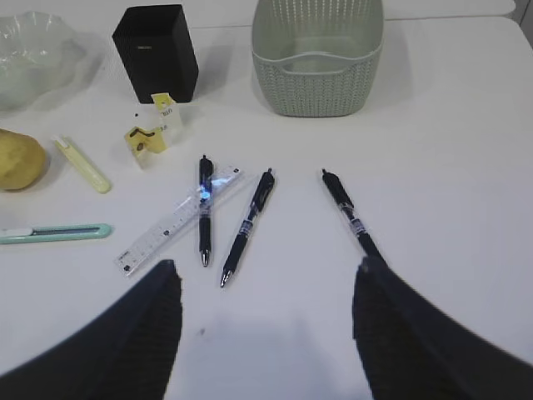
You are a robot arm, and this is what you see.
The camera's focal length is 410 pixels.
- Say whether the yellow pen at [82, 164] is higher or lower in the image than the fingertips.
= higher
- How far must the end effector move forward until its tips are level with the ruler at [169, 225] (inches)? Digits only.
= 10.9
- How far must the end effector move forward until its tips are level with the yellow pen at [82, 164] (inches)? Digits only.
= 14.4
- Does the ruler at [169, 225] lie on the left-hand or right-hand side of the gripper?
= left
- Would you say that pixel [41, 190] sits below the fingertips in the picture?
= no
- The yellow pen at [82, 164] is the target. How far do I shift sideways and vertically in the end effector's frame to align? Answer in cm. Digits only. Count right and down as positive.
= -21.2, 10.9
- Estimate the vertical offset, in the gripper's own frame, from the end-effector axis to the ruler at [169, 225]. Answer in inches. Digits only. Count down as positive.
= 5.7
